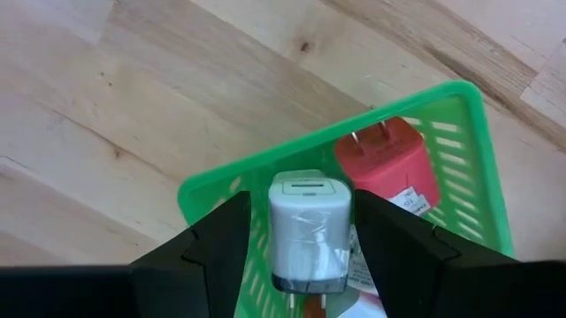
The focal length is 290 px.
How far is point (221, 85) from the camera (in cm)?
15.2
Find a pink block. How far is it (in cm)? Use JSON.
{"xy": [388, 163], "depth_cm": 11.4}
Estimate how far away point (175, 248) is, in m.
0.064
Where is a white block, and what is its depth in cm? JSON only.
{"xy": [309, 230], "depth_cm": 9.6}
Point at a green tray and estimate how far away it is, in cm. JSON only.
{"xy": [460, 168], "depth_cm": 11.4}
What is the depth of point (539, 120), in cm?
15.2
